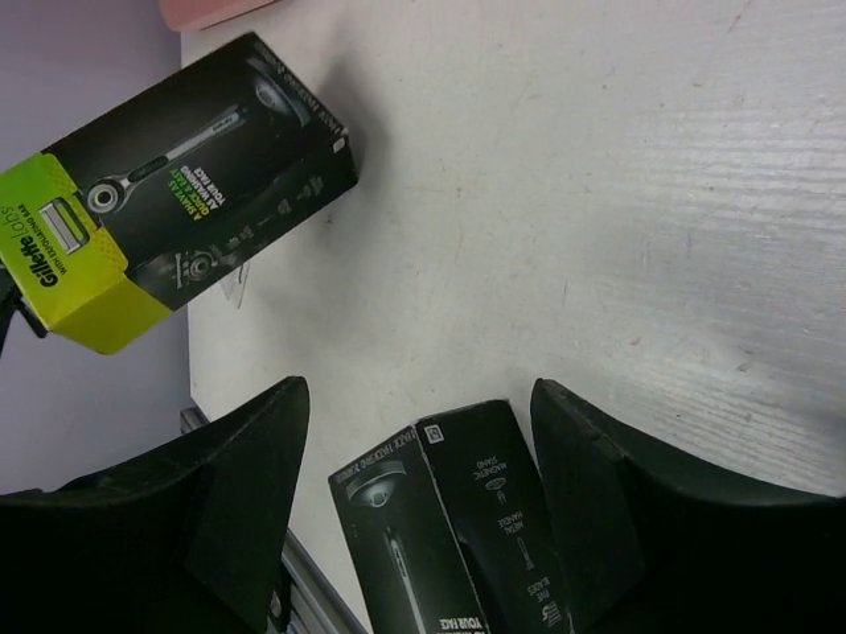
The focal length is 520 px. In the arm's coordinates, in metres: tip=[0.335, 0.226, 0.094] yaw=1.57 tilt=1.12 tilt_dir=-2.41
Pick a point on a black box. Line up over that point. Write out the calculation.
Black box: pixel (124, 218)
Spot straight below the gripper: (599, 346)
Gap right in the picture ≈ -0.175 m
Gap up in the picture ≈ 0.051 m
Picture right, in the arm's axes = (cos(yaw), sin(yaw)) = (cos(1.57), sin(1.57)) = (0.001, 1.000)
Picture up, in the arm's axes = (-sin(yaw), cos(yaw)) = (-1.000, 0.001)
Move = gap right × picture right + gap up × picture up = -0.175 × (0.001, 1.000) + 0.051 × (-1.000, 0.001) = (-0.051, -0.175) m
Target = tip + move = (0.335, 0.226) + (-0.051, -0.175) = (0.284, 0.051) m
Length of the move = √((-0.051)² + (-0.175)²) = 0.182 m
Already lined up (within 0.02 m)? 0.182 ≥ 0.02, so no
